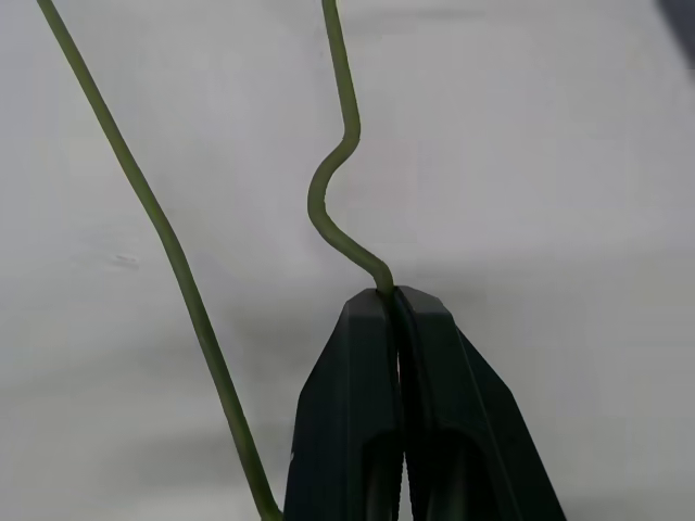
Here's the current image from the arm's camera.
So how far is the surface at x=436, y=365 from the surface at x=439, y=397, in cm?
I get 0.6 centimeters.
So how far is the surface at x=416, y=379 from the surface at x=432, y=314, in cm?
I get 1.3 centimeters.
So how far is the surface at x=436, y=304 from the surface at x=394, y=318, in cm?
I get 0.8 centimeters.
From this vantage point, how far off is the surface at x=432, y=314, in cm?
It's roughly 7.8 centimeters from the lens.
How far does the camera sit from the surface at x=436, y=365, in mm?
That's 68 millimeters.
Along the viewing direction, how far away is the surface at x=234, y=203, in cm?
The surface at x=234, y=203 sits about 13.0 centimeters away.
